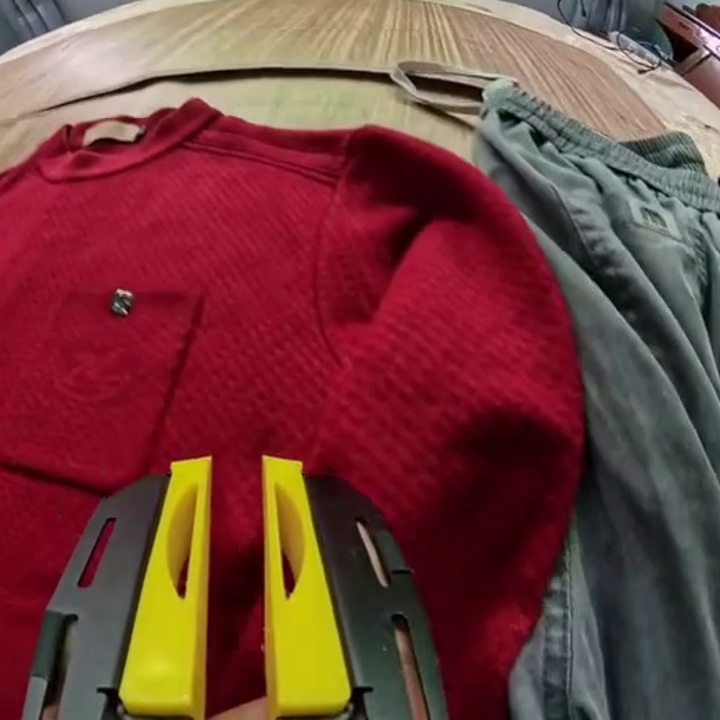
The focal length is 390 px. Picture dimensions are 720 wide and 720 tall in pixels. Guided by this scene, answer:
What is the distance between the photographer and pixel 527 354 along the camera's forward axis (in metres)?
0.168

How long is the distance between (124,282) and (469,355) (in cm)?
20.9

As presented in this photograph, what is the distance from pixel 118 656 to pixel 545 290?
20.1 cm

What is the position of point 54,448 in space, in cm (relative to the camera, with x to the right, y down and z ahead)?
(-16.3, 3.9, 16.2)

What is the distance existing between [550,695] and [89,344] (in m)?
0.286

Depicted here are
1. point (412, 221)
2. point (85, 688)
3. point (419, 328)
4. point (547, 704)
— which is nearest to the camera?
point (85, 688)

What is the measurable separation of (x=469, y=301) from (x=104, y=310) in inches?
8.22

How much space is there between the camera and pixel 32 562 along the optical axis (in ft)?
0.423

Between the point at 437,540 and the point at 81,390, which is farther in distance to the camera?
the point at 81,390

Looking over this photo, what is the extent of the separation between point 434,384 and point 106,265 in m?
0.227

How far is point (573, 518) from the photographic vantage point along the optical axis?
0.143 metres

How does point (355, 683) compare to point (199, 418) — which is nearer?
point (355, 683)

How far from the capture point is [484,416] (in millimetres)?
153

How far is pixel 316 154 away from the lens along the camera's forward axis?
304mm

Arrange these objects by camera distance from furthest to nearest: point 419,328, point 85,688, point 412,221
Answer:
point 412,221 → point 419,328 → point 85,688

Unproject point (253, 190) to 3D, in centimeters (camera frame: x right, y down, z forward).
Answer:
(-7.0, -12.8, 27.8)

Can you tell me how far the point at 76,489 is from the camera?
15.4 centimetres

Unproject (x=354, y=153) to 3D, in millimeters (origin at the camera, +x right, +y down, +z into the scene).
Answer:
(4, -152, 280)

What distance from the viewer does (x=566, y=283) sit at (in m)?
0.179

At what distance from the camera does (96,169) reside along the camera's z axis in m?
0.293

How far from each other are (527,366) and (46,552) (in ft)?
0.808

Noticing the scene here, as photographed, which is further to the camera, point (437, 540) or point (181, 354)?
point (181, 354)

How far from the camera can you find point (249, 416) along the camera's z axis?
185 millimetres
